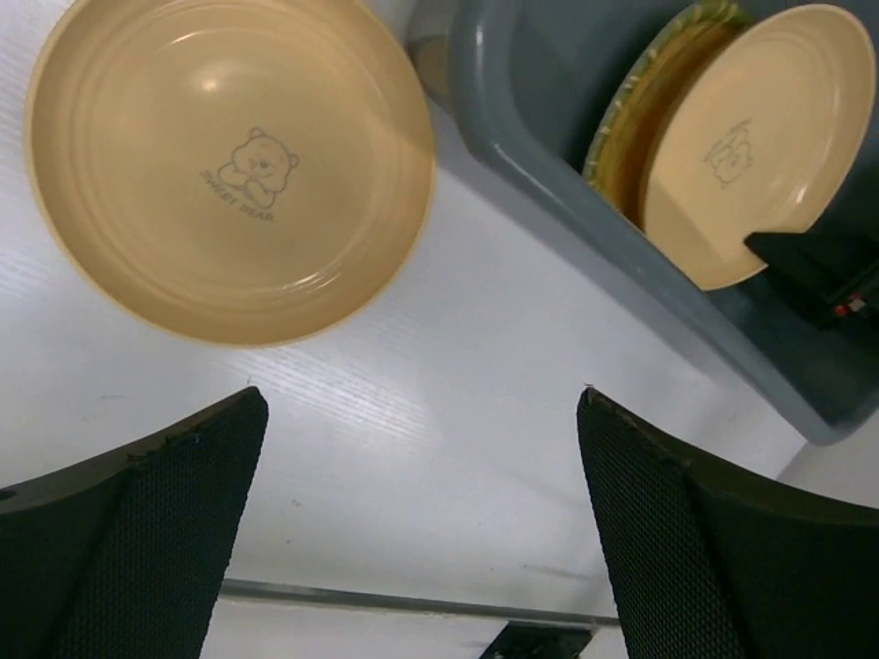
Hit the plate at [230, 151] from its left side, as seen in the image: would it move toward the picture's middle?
yes
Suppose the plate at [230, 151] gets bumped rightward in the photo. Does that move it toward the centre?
yes
